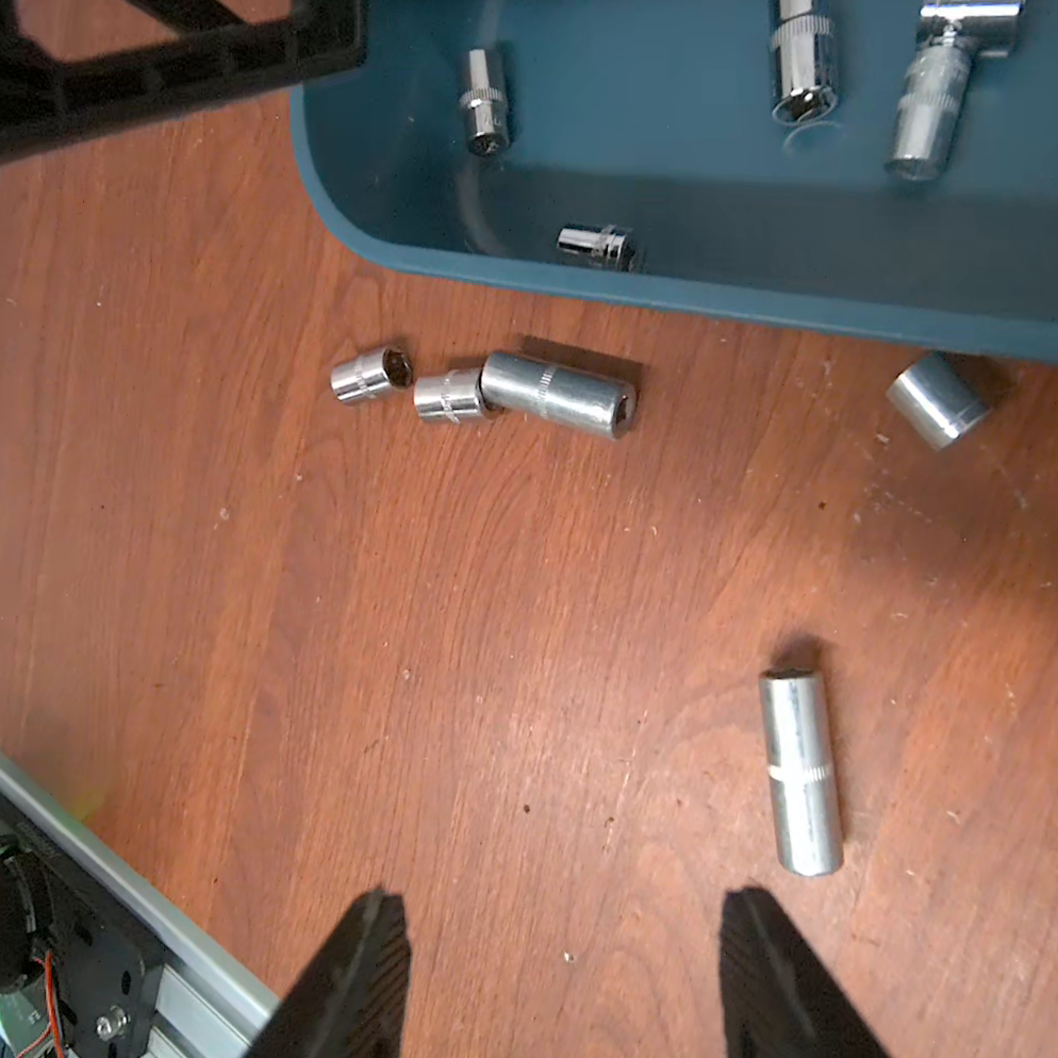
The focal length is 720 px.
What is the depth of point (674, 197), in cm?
21.0
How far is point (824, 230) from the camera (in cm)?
19.2
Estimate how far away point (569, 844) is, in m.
0.23
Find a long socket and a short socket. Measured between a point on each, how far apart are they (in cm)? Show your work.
Long socket: at (803, 775), depth ~ 18.5 cm
Short socket: at (938, 397), depth ~ 17.0 cm
Difference in the image plane ~ 9.3 cm
Depth difference = 18.5 - 17.0 = 1.5 cm
Total distance = sqrt(difference in the image plane**2 + depth difference**2) = sqrt(9.3**2 + 1.5**2) = 9.4 cm
